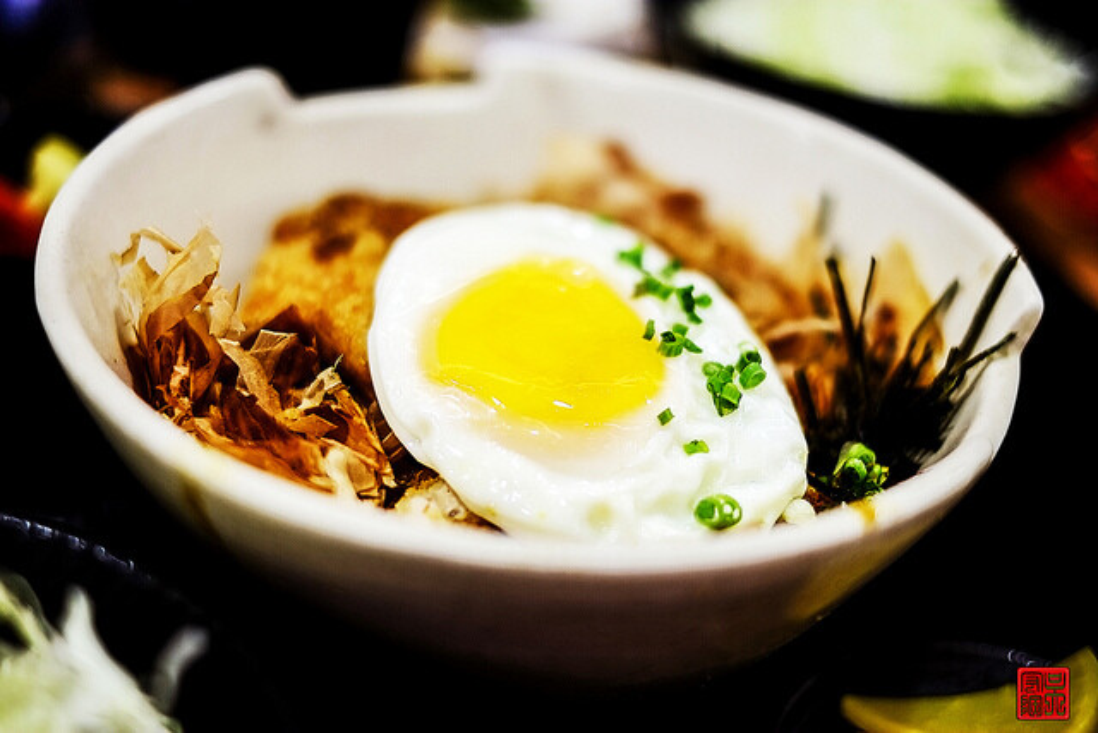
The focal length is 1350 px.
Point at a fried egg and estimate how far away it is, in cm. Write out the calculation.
Position in the image: (577, 378)
Endpoints: (378, 278), (803, 491)
Size in the image = √((803 - 378)² + (491 - 278)²) = 475 px
True size ≈ 9.0 cm
Distance from the camera = focal length · true size / size in the image = 1350 · 9.0 / 475 = 25.6 cm
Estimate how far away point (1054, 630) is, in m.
0.27
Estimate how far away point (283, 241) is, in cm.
29.7
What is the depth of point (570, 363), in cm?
25.8
